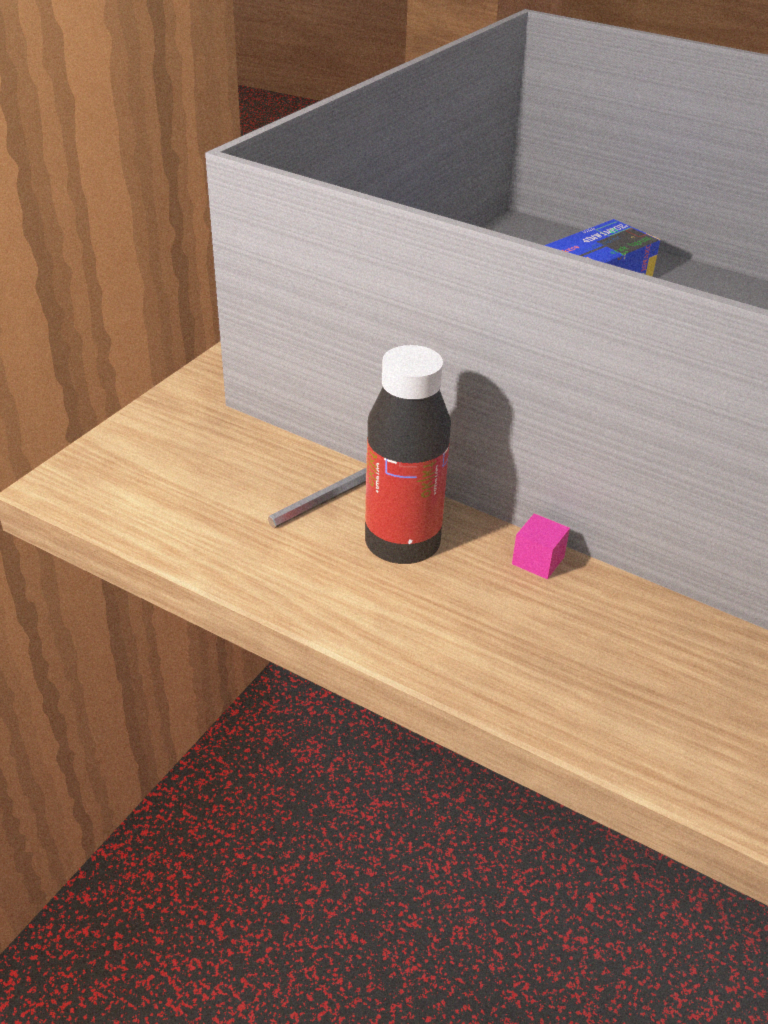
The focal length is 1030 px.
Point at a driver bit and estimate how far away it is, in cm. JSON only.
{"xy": [317, 499], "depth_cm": 60.1}
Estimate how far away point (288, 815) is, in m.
1.52
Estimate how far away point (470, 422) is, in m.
0.57
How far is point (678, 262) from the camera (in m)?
0.86
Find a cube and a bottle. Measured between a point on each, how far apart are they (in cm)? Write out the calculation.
Cube: pixel (540, 546), depth ≈ 55.3 cm
Bottle: pixel (407, 458), depth ≈ 52.3 cm
Offset across the image ≈ 8.6 cm
Depth offset = 55.3 − 52.3 = 3.0 cm
Total distance = √(offset across the image² + depth offset²) = √(8.6² + 3.0²) = 9.1 cm
